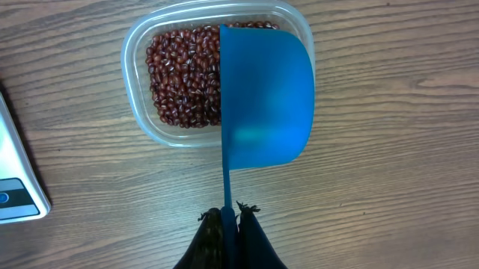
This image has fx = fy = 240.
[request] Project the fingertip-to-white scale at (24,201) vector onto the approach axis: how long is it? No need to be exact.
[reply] I'd say 0.15 m.
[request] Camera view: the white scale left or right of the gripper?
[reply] Hmm, left.
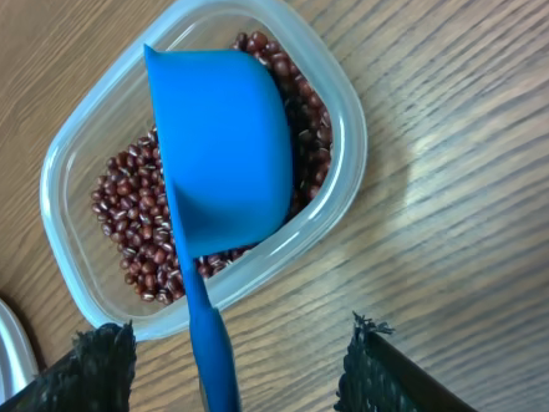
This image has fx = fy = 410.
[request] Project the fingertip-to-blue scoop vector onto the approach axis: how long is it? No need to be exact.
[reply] I'd say 0.07 m.
